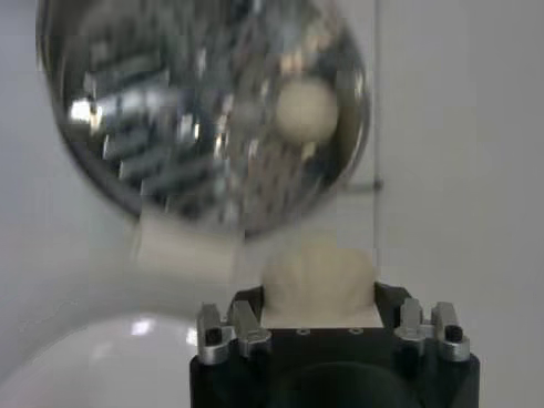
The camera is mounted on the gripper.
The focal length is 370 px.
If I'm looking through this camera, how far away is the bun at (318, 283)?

8.8 inches.

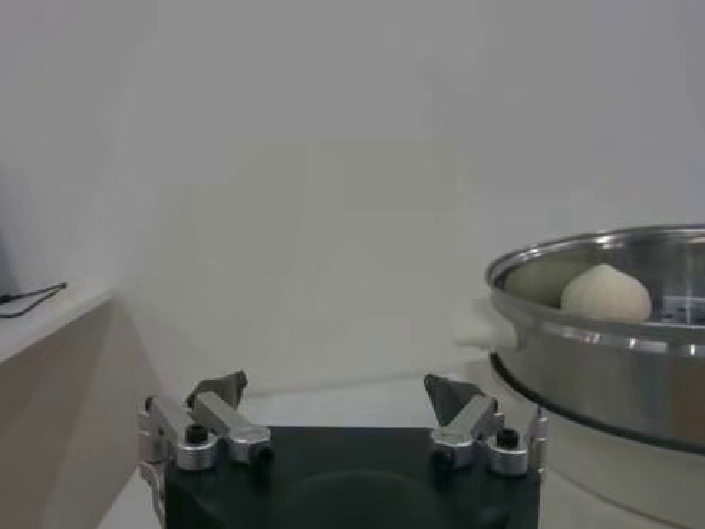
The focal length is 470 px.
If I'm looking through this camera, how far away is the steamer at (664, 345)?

10.7 inches.

